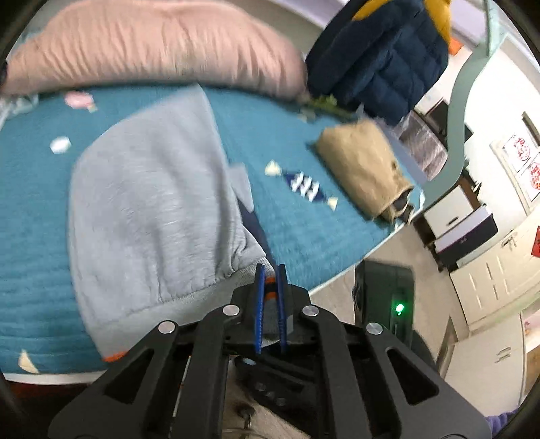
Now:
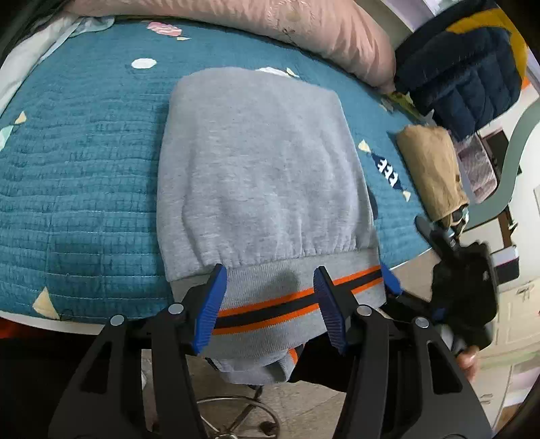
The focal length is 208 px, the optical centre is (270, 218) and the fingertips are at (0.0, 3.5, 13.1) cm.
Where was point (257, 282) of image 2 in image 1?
[126, 333]
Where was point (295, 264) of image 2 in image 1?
[155, 311]
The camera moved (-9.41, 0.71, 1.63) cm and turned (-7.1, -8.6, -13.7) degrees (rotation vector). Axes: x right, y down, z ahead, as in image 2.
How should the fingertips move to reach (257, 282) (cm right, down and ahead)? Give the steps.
Match in image 1: (126, 333)
Lens distortion: too large to triangulate
Estimated depth ≈ 13.1 cm
Right of the camera ≈ -0.8 cm
Down from the camera ≈ 4.2 cm
From the fingertips = (right, down, depth) - fingertips = (-0.8, 4.2, 13.1) - (0.0, 3.5, 13.1) = (-0.8, 0.7, 0.0) cm
Between the fingers? yes
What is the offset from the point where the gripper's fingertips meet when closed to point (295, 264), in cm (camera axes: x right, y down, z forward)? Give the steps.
Match in image 1: (155, 311)
Lens distortion: too large to triangulate
Estimated depth ≈ 14.1 cm
Right of the camera = (x - centre x) * depth / focal length = (295 - 270) * 14.1 / 208 = 1.7 cm
Down from the camera = (y - centre y) * depth / focal length = (264 - 218) * 14.1 / 208 = 3.1 cm
From the fingertips = (right, down, depth) - fingertips = (1.7, 3.1, 14.1) - (0.0, 3.5, 13.1) = (1.7, -0.4, 1.0) cm
Between the fingers? maybe
